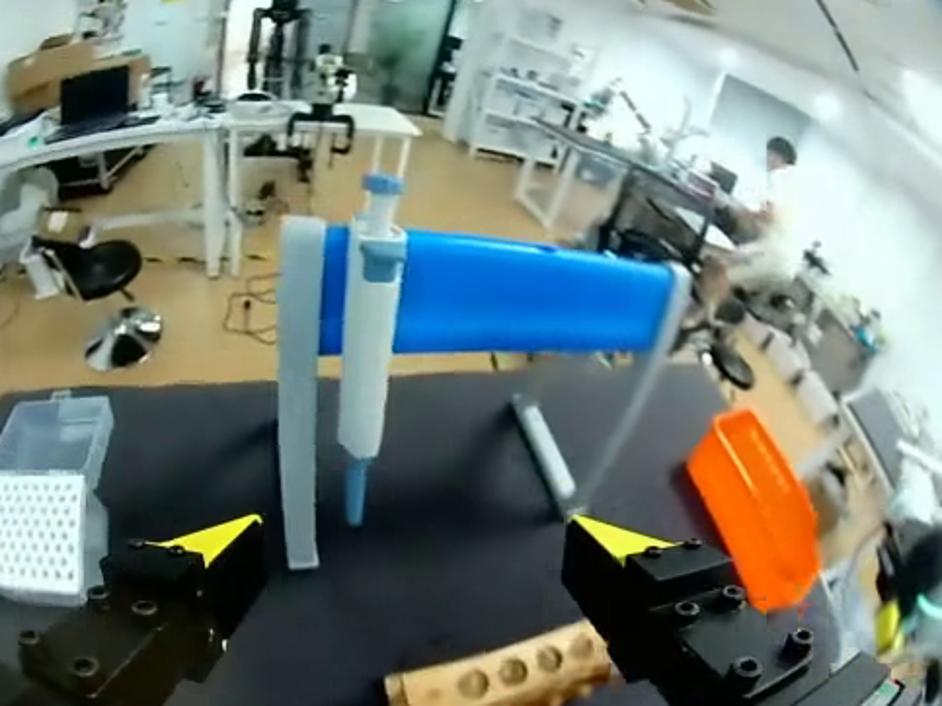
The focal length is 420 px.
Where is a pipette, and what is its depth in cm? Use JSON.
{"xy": [367, 342], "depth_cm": 19.3}
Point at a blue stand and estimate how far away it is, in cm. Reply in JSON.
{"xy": [500, 293], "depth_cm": 23.6}
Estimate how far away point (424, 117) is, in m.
4.823
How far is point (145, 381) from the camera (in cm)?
128.8
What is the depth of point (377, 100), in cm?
470.6
